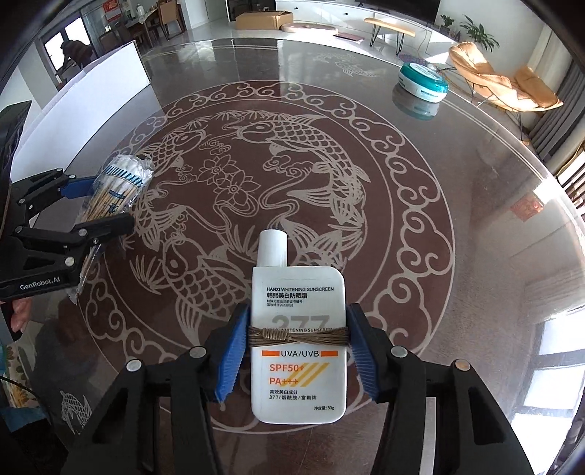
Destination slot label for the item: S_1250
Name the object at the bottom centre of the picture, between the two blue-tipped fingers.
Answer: A white sunscreen bottle
Can you tell me which is farther away, point (x=197, y=331) or point (x=419, y=82)? Use a full sentence.
Answer: Between point (x=197, y=331) and point (x=419, y=82), the one lying at greater depth is point (x=419, y=82).
How far into the scene is the round table at (x=457, y=183), counting from the camera (millimeters)? Use a full sentence.
Answer: From the viewpoint of this photo, the round table at (x=457, y=183) is 167 millimeters away.
What's the straight distance from the white sunscreen bottle at (x=298, y=318) over to the round table at (x=457, y=183) (millimeters)? Use a full sentence.
Answer: The round table at (x=457, y=183) lies at a distance from the white sunscreen bottle at (x=298, y=318) of about 191 millimeters.
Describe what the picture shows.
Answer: Two black grippers work over a dark, shiny table with a decorative circular pattern, one at a white sunscreen bottle and the other at a shiny packet, with chairs and a cardboard box in the background.
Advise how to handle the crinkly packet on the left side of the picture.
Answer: Grip it gently, without crushing it
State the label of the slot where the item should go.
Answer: S_1250
The white sunscreen bottle at (x=298, y=318) or point (x=161, y=132), which one's closer? Use a full sentence.
Answer: Of point (x=161, y=132) and the white sunscreen bottle at (x=298, y=318), the camera is closer to the white sunscreen bottle at (x=298, y=318).
